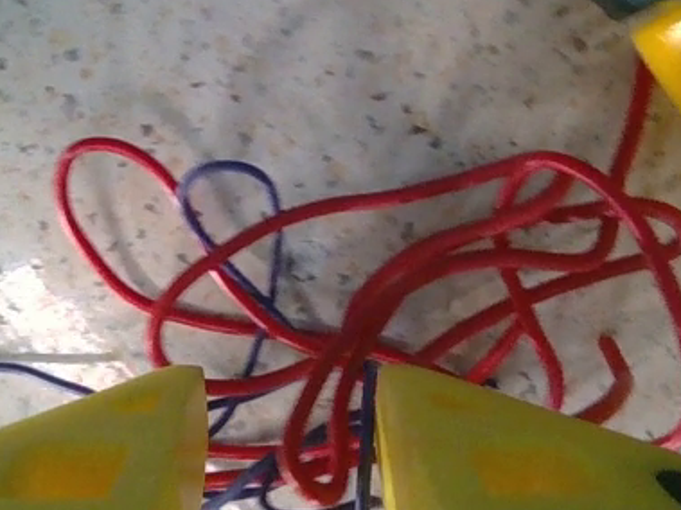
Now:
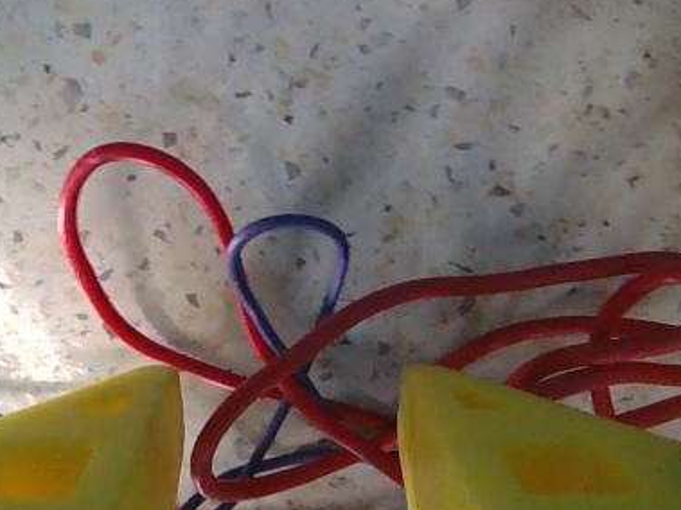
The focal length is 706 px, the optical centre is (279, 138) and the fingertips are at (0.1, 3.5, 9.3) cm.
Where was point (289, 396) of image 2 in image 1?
[263, 327]
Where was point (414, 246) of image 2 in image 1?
[354, 187]
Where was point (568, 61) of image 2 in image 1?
[453, 12]
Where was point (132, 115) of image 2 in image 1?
[116, 115]
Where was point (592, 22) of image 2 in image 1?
out of view
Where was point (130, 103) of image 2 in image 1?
[113, 106]
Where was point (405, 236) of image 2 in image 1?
[345, 179]
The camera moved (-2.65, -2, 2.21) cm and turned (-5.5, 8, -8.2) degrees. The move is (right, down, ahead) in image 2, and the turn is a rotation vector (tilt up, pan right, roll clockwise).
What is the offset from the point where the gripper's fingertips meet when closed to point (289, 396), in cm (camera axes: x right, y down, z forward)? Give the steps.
In image 1: (263, 327)
Lens distortion: small
Corrected for the turn = (263, 327) rotated by (5.5, -8, 8.2) degrees = (143, 247)
Parallax in y = 247 − 396 = -149 px
Pixels from centre = 247 − 138 = 109 px
Depth = (focal length × move down − pixels from centre × move ahead) / parallax = (706 × (-2) − 109 × 2.21) / (-149) = (-1412 − 240.89) / (-149) = -1652.89 / (-149) = 11.1 cm
Right of the camera = (x − centre x) × depth / focal length = (289 − 279) × 11.1 / 706 = 0.2 cm
Down from the camera = (y − centre y) × depth / focal length = (396 − 138) × 11.1 / 706 = 4.1 cm
From the fingertips = (right, down, depth) − fingertips = (0.2, 4.1, 11.1) − (0.1, 3.5, 9.3) = (0.1, 0.6, 1.8) cm
Between the fingers? maybe
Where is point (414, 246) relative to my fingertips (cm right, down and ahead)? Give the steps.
In image 1: (354, 187)
Lens distortion: small
Corrected for the turn = (354, 187) rotated by (5.5, -8, 8.2) degrees = (252, 122)
Parallax in x = 252 − 414 = -162 px
Pixels from centre = 252 − 279 = -27 px
Depth = (focal length × move right − pixels from centre × move ahead) / parallax = (706 × (-2.65) − (-27) × 2.21) / (-162) = (-1870.9 − (-59.67)) / (-162) = -1811.23 / (-162) = 11.2 cm
Right of the camera = (x − centre x) × depth / focal length = (414 − 279) × 11.2 / 706 = 2.1 cm
Down from the camera = (y − centre y) × depth / focal length = (246 − 138) × 11.2 / 706 = 1.7 cm
From the fingertips = (right, down, depth) − fingertips = (2.1, 1.7, 11.2) − (0.1, 3.5, 9.3) = (2.0, -1.8, 1.9) cm
Between the fingers? no
